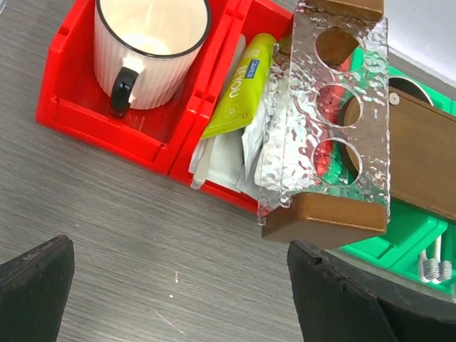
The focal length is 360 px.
Input: How far left/right must the TCP travel to sit in line with the red bin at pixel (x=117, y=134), in inches? Reply in plain English.
Output: Something like 2.2 in left.
Input: What advance is still needed to bring the fingertips level with the red bin, in inches? Reply in plain English.
Output: Close to 6.1 in.
Input: How far must I translate sideways so my jaws align with the yellow-green toothpaste tube, in inches? Reply in plain English.
Output: Roughly 1.9 in right.
Input: Let me know the depth of the yellow-green toothpaste tube. Answer in inches. Reply in plain English.
Output: Roughly 11.6 in.
